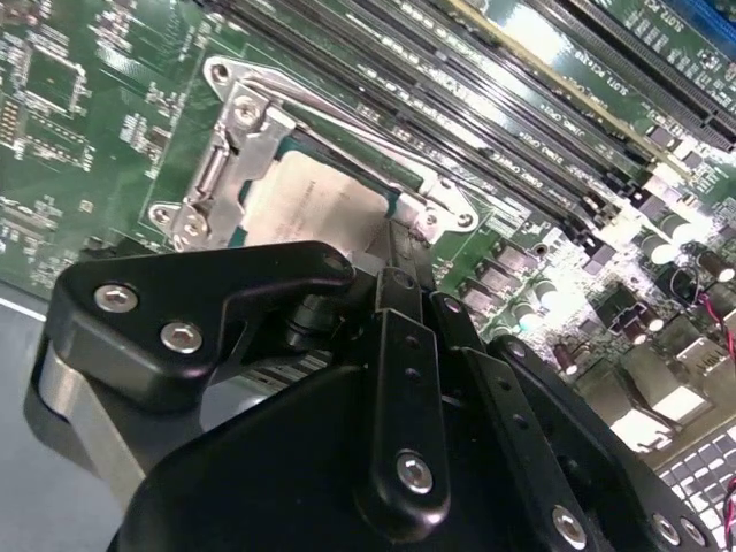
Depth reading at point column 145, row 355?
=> 67 millimetres
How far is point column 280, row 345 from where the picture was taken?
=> 109 millimetres
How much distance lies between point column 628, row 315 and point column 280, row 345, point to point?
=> 137 millimetres
